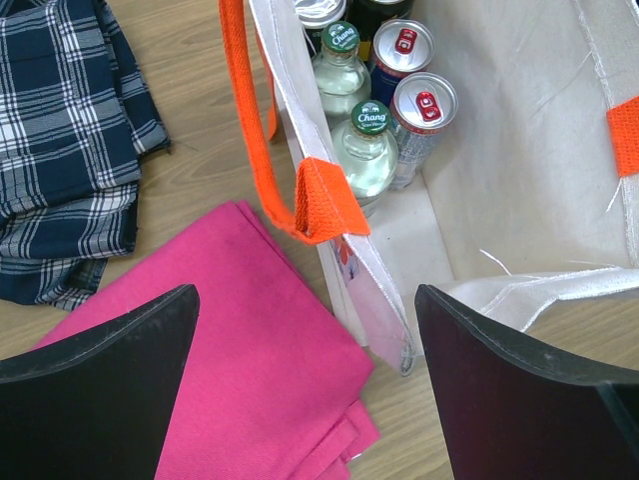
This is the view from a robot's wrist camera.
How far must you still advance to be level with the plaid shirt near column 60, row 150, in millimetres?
242 millimetres
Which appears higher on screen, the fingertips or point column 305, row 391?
the fingertips
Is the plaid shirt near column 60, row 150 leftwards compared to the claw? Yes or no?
yes
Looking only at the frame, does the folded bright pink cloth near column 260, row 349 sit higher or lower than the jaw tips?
lower
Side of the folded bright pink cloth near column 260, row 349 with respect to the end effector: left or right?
left
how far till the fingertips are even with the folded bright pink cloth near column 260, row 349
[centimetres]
7.9 centimetres
